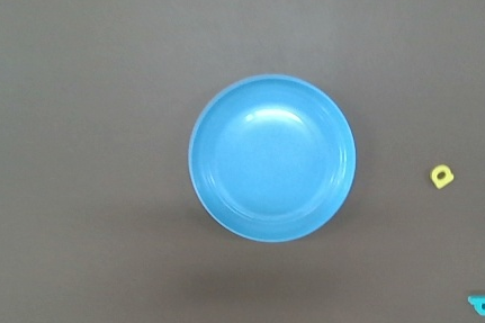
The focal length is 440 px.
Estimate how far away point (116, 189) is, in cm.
55.1
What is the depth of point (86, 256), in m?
0.572
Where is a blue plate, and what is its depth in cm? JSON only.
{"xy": [272, 153], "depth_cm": 53.5}
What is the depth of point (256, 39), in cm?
50.9
